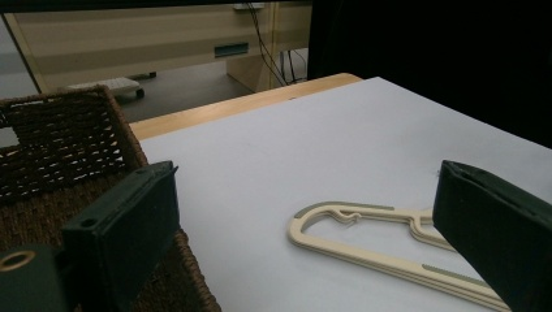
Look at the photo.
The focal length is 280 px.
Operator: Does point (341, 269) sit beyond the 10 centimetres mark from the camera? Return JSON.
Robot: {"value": true}
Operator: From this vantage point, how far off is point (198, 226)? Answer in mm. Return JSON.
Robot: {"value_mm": 314}
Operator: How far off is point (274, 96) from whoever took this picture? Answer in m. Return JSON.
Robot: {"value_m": 0.630}
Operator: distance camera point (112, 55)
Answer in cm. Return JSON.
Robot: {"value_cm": 126.8}
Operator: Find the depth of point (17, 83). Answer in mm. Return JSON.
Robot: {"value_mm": 1098}
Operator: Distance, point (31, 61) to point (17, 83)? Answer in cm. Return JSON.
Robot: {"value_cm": 10.2}
